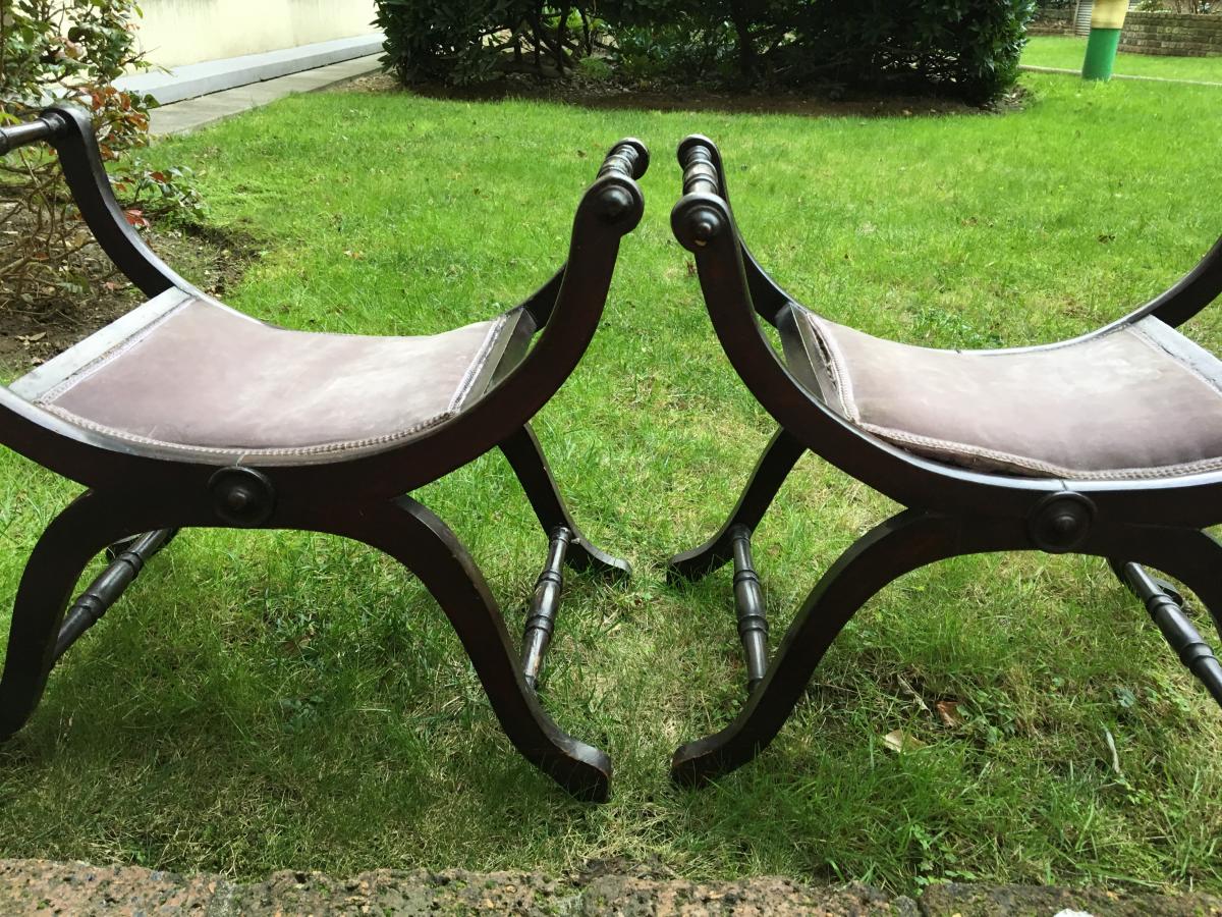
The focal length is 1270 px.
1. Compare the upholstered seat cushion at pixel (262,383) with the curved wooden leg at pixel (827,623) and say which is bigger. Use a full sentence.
Between the curved wooden leg at pixel (827,623) and the upholstered seat cushion at pixel (262,383), the bigger item is the upholstered seat cushion.
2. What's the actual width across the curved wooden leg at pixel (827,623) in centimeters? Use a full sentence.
Edge to edge, the curved wooden leg at pixel (827,623) spans 4 centimetres.
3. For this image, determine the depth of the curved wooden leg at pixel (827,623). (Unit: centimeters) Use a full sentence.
Measured from the camera, the curved wooden leg at pixel (827,623) is 123 centimetres away.
